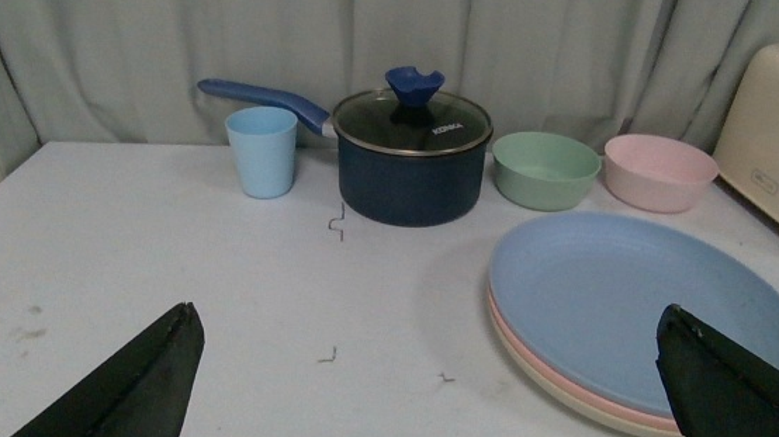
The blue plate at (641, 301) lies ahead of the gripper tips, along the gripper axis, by 0.287 m.
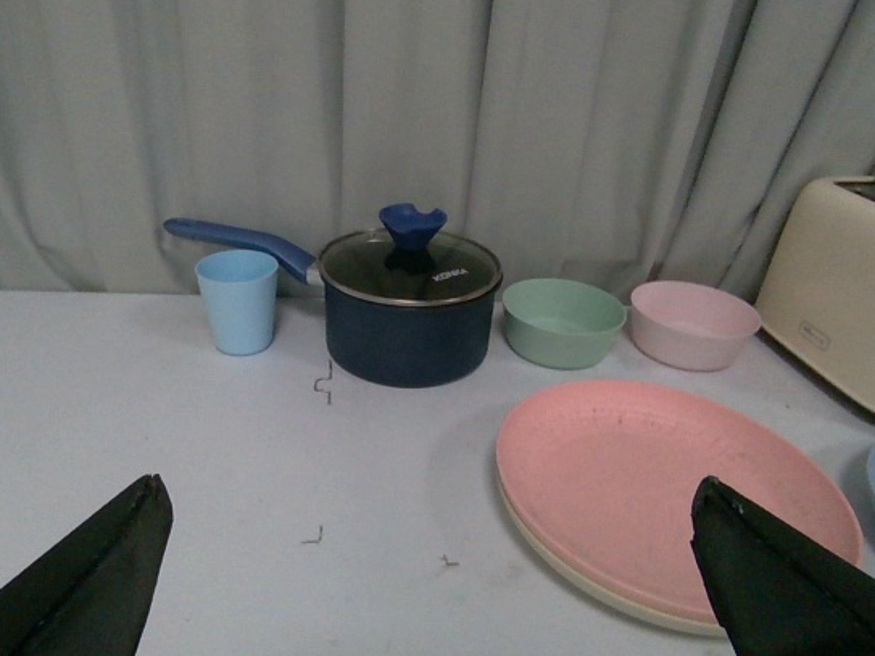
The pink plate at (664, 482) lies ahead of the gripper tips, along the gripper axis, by 0.277 m.
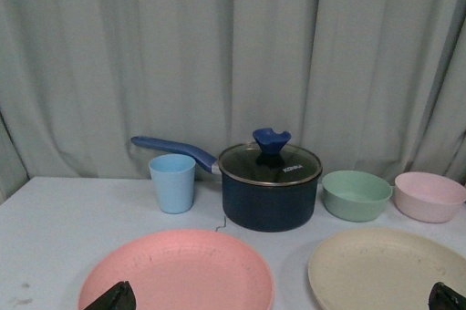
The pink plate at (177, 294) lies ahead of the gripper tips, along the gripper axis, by 0.261 m.
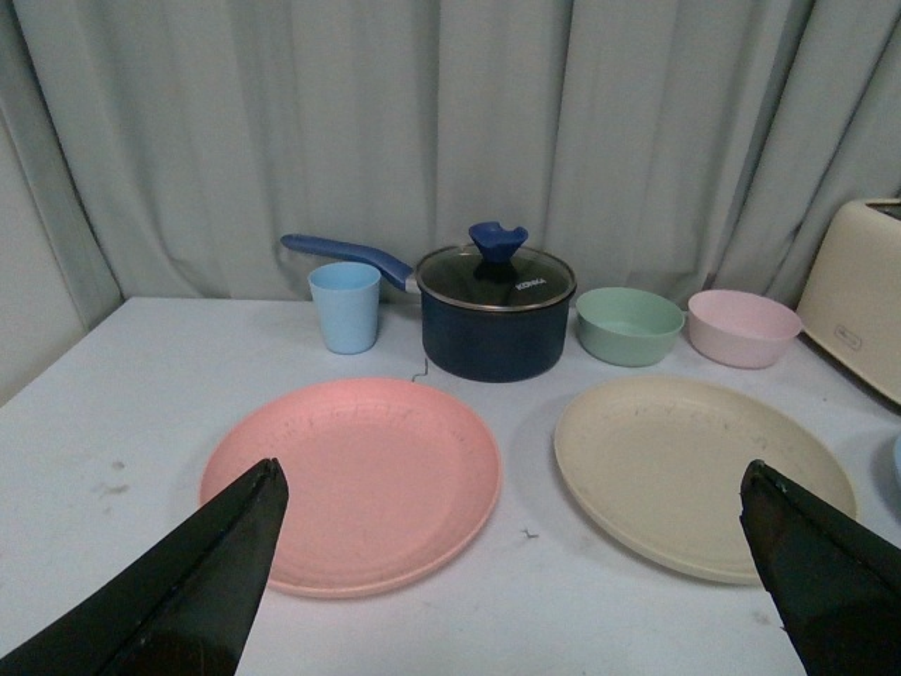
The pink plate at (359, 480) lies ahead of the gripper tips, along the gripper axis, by 0.260 m.
